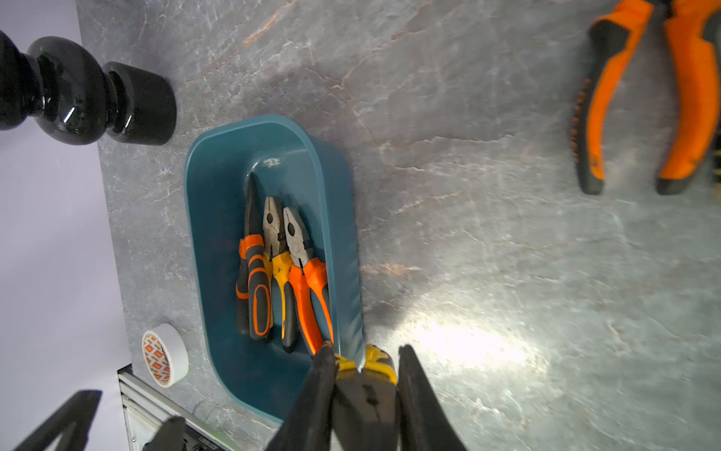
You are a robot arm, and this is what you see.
[INFO] excess range of the point at (156,348) relative to the point at (247,432): 6 cm
[INFO] the point at (247,432) → the point at (156,348) length: 21 cm
[INFO] distance camera to the point at (326,430): 8 cm
[INFO] estimated depth of the point at (275,265): 26 cm
[INFO] depth at the point at (503,194): 18 cm
